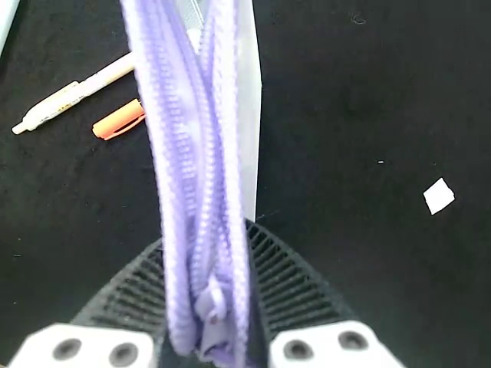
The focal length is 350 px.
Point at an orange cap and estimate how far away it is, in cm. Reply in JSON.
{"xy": [119, 119], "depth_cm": 26.3}
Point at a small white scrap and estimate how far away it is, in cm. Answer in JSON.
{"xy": [439, 196], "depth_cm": 28.5}
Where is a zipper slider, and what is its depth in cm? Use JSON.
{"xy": [209, 301], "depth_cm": 10.1}
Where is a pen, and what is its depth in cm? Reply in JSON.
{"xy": [74, 92], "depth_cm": 26.2}
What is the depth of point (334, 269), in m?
0.281
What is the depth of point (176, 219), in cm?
9.8
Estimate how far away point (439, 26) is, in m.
0.282
